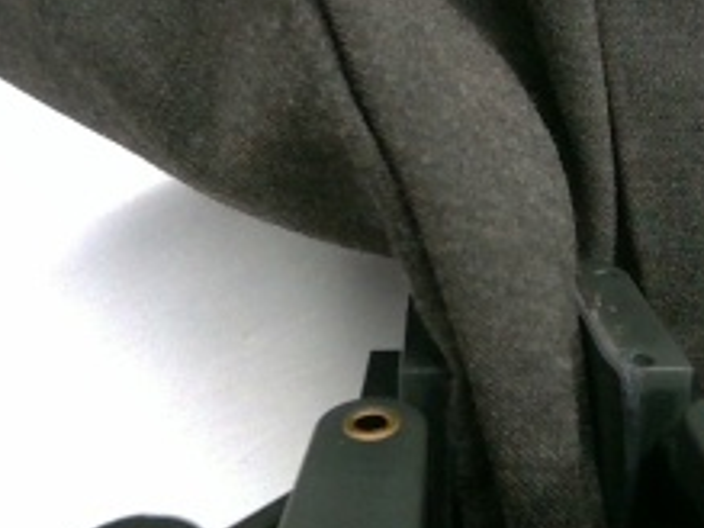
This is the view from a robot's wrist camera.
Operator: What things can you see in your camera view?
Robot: I can see dark grey fabric, a pale, smooth surface and the dark jaws of my gripper.
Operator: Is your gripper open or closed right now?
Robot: It is partly open, with a fold of fabric between its jaws.
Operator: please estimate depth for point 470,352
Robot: about 75 mm
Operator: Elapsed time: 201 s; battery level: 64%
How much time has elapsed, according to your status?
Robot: 201 s
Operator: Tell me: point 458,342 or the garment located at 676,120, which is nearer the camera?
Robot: point 458,342
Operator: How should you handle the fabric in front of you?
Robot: Grip a fold firmly but gently and move it slowly so it doesn't snag or slip.
